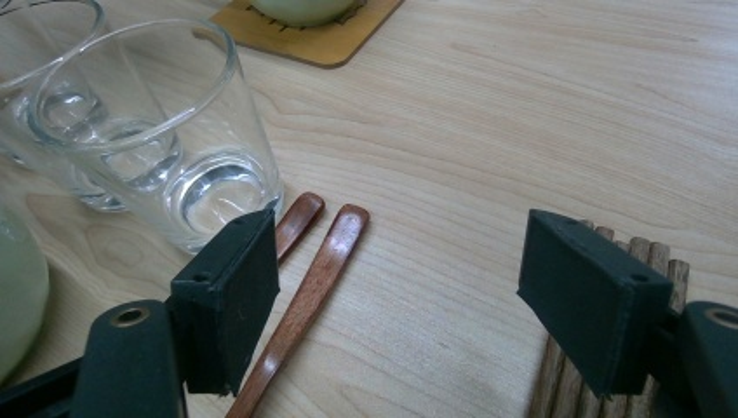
Prompt: The point at [101, 114] or the point at [510, 159], farther from camera?
Response: point at [510, 159]

Prompt: Farther one, the point at [180, 171] or the point at [58, 37]?
Response: point at [58, 37]

Prompt: Check if the point at [563, 202] is closer to camera than the point at [589, 298].
Response: No.

Prompt: Range to the point at [728, 300] in centimeters?
Response: 15.0

